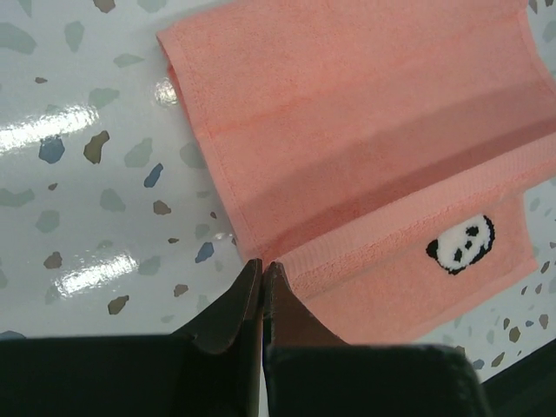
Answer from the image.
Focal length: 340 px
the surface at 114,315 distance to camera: 21.1 centimetres
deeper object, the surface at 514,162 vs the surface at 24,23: the surface at 514,162
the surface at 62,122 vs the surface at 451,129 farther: the surface at 451,129
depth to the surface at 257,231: 20.3 centimetres
